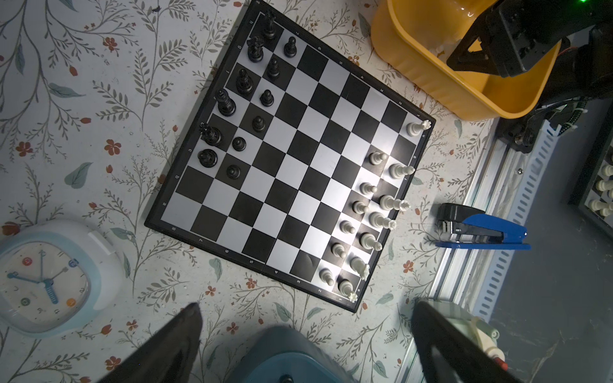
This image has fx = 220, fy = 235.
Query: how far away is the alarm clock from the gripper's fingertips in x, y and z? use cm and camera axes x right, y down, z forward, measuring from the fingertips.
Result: (-24.5, 2.7, 12.2)
